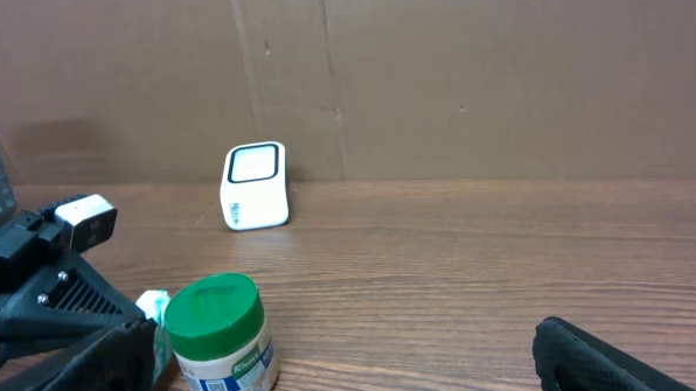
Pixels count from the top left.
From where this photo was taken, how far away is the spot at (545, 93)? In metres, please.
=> around 0.534 m
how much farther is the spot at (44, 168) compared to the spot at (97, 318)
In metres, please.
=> around 0.551 m
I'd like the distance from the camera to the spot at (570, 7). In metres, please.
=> around 0.485 m
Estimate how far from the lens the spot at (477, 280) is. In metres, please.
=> around 0.385 m
